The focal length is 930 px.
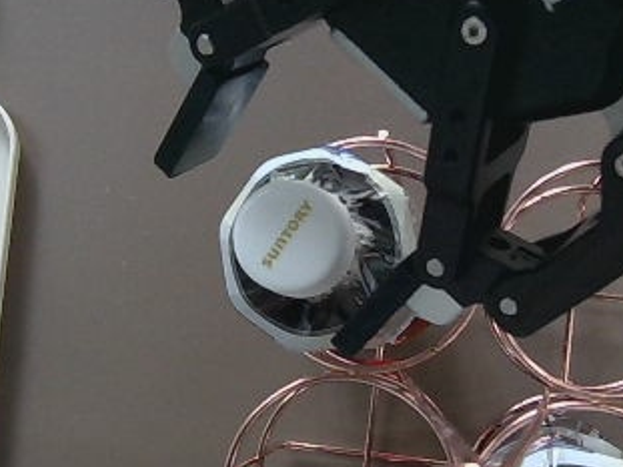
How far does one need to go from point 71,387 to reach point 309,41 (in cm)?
21.4

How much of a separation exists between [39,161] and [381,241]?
0.298 m

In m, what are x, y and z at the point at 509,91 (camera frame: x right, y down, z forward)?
(0.036, -0.026, 0.168)

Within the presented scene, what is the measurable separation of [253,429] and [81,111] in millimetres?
188

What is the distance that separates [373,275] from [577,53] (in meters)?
0.100

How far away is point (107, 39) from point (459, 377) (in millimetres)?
254

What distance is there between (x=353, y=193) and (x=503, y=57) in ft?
0.291

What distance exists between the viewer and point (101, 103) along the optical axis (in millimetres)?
495

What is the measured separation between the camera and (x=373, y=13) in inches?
6.97

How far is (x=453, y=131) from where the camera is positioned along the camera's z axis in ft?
0.573

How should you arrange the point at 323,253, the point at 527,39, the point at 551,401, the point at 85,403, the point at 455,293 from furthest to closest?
the point at 85,403 → the point at 551,401 → the point at 323,253 → the point at 455,293 → the point at 527,39

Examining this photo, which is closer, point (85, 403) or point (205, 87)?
point (205, 87)

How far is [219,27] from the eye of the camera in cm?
19.6

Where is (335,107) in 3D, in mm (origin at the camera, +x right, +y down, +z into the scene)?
(12, -65, 479)

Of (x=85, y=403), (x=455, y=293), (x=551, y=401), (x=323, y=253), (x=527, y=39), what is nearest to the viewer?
(x=527, y=39)

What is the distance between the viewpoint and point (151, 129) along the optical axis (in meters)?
0.489

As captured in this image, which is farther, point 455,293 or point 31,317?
point 31,317

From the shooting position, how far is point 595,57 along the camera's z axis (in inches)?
6.21

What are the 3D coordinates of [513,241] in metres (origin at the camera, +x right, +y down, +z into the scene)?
(0.042, 0.002, 0.190)

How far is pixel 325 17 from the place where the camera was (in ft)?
0.604

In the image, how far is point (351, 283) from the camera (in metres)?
0.245

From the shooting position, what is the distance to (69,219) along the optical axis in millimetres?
486
